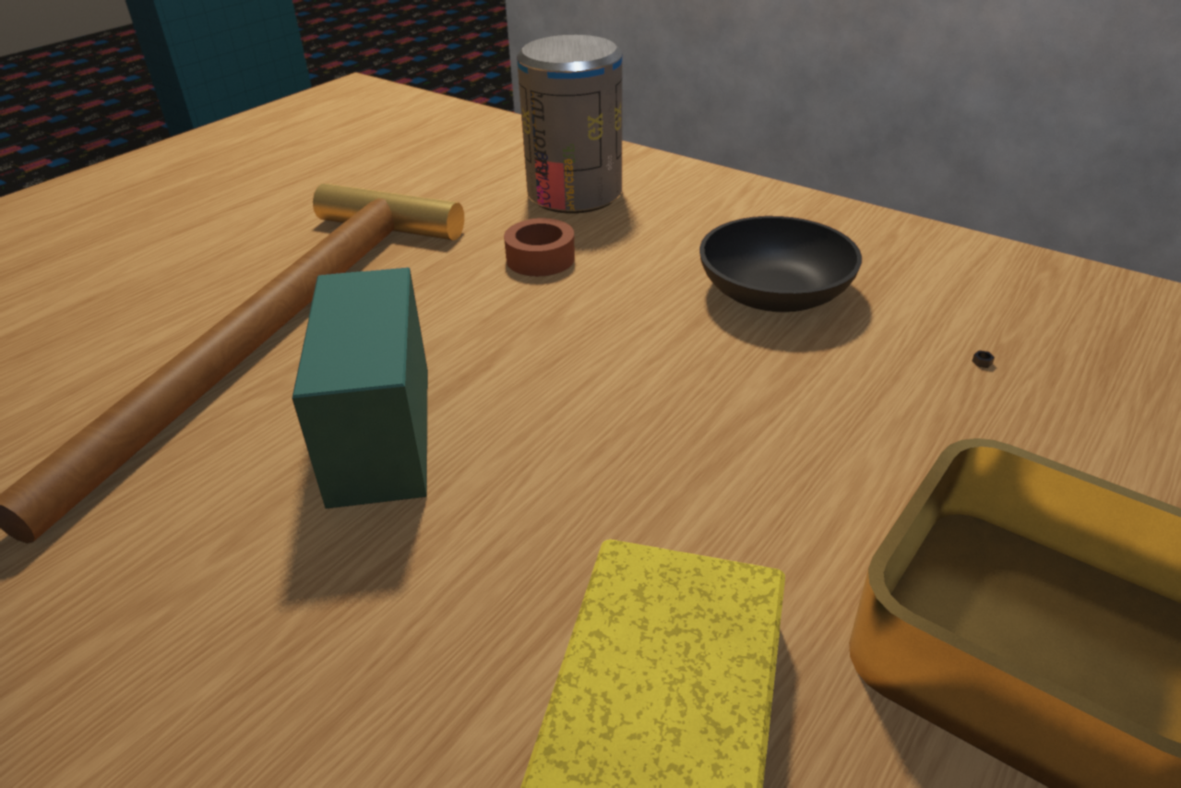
What depth would a depth sensor at the camera report for the block located at x=364, y=388? Answer: 36.6 cm
Give the depth of the roll of tape located at x=539, y=256 relative to the camera. Answer: 56.2 cm
Would the roll of tape located at x=539, y=256 make it through a 6 cm-wide passage? Answer: yes
